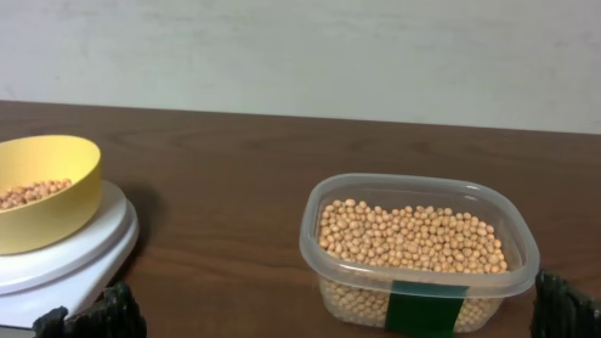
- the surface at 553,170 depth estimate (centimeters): 48
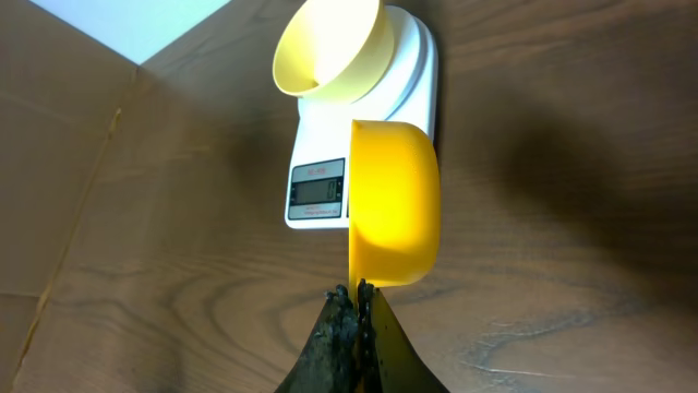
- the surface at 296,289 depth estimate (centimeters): 33
